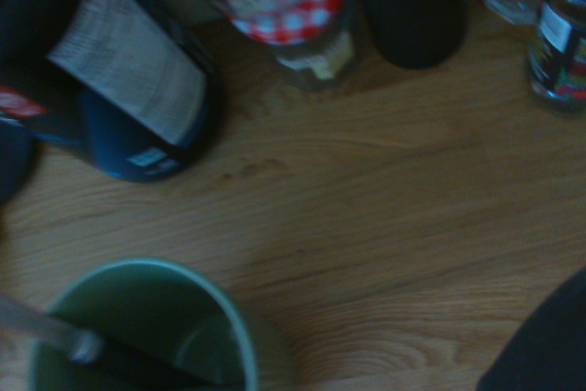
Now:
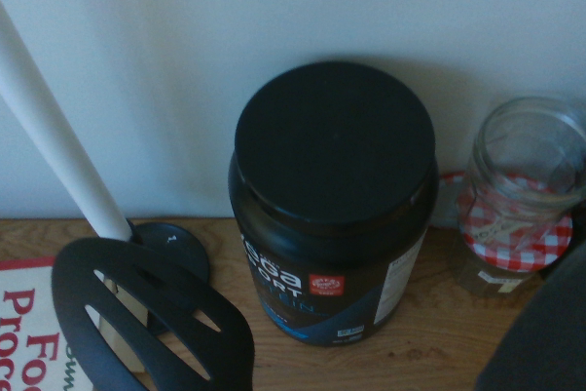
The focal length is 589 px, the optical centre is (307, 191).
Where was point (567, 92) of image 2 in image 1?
out of view
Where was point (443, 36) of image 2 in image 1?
out of view
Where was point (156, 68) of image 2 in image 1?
out of view
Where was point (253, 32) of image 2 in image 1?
out of view
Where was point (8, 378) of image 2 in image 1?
out of view
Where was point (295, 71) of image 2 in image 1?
out of view
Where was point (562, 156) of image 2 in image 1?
out of view
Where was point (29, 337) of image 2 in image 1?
out of view
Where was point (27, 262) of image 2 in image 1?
out of view
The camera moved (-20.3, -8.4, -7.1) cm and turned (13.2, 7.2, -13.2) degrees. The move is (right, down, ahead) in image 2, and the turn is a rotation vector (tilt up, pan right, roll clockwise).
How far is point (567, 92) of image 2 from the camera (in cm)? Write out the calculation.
In image 1: out of view, so can't triangulate
Depth ≈ 42.7 cm
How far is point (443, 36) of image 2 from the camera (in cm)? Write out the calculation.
In image 1: out of view, so can't triangulate
Depth ≈ 37.8 cm
